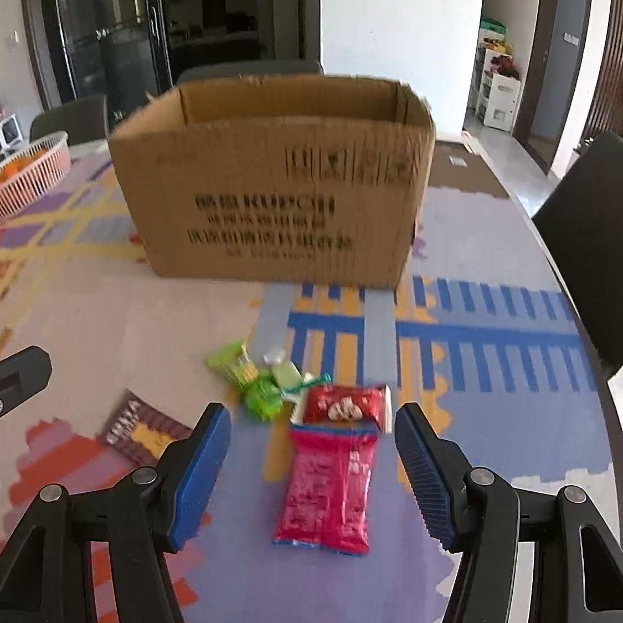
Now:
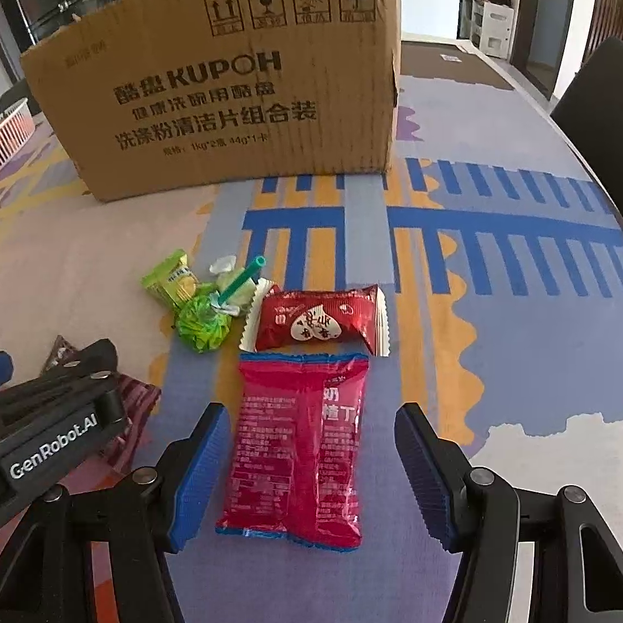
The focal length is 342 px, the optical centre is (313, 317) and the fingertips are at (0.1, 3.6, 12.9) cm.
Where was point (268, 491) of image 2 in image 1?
[312, 515]
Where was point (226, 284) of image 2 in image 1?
[280, 374]
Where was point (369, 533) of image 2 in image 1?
[374, 545]
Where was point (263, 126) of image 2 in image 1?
[311, 249]
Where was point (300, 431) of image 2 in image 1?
[334, 478]
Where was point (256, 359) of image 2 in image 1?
[304, 429]
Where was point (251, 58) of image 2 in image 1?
[312, 200]
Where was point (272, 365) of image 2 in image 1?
[314, 435]
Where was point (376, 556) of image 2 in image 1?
[378, 562]
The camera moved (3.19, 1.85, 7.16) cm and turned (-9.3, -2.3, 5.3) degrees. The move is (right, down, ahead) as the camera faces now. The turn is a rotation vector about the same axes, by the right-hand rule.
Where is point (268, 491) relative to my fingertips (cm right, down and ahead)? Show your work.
Same point in image 1: (312, 515)
Lens distortion: too large to triangulate
Estimated depth ≈ 11.3 cm
Right of the camera ≈ -1.6 cm
Down from the camera ≈ 6.4 cm
Offset = (right, down, depth) − fingertips = (-1.6, 6.4, 11.3) − (0.1, 3.6, 12.9) = (-1.7, 2.8, -1.6) cm
Between the fingers? no
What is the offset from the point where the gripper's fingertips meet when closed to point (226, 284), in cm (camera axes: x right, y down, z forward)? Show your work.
Same point in image 1: (280, 374)
Lens distortion: small
Corrected for the turn = (280, 374) rotated by (9.3, 2.3, -5.3) degrees = (297, 320)
Shift in x = 297 − 226 = 71 px
Pixels from centre = 297 − 313 = -16 px
Depth = (focal length × move right − pixels from centre × move ahead) ÷ shift = (342 × 3.19 − (-16) × 7.16) ÷ 71 = (1090.98 − (-114.56)) ÷ 71 = 1205.54 ÷ 71 = 17.0 cm
Right of the camera = (x − centre x) × depth ÷ focal length = (226 − 313) × 17.0 ÷ 342 = -4.3 cm
Down from the camera = (y − centre y) × depth ÷ focal length = (284 − 317) × 17.0 ÷ 342 = -1.6 cm
Offset = (right, down, depth) − fingertips = (-4.3, -1.6, 17.0) − (0.1, 3.6, 12.9) = (-4.4, -5.2, 4.1) cm
Between the fingers? no
